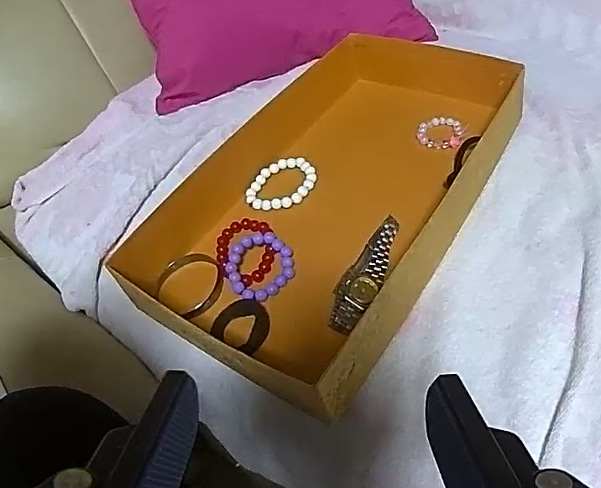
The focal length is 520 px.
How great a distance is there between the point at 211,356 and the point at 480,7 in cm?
66.4

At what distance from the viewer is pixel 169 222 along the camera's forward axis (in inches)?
16.49

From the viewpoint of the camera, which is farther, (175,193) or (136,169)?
(136,169)

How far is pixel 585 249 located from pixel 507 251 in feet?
0.224

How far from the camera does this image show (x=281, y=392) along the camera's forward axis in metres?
0.321

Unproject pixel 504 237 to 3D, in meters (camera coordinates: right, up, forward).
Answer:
(0.163, 0.005, 0.391)

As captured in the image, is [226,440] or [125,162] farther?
[125,162]

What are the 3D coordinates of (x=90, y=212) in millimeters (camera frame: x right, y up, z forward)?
(-231, 35, 534)

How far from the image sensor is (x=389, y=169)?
0.463 metres

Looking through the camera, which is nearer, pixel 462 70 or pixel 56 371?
pixel 56 371

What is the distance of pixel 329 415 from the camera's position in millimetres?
307

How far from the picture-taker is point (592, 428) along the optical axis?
27.7 centimetres

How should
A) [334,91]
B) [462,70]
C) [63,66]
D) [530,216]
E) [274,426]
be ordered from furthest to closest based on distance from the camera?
[63,66]
[334,91]
[462,70]
[530,216]
[274,426]

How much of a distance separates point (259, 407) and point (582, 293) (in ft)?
0.843

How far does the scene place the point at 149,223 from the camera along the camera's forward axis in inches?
15.79

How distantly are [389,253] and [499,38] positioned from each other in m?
0.482

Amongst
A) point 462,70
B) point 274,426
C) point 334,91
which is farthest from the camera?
point 334,91

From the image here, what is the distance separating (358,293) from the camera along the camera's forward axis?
37.2cm

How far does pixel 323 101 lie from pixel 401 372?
31.6 cm

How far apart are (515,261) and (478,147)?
0.308 feet

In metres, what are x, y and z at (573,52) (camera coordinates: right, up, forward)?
(0.385, 0.272, 0.620)

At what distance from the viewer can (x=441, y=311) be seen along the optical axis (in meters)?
0.356

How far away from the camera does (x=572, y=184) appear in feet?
1.399
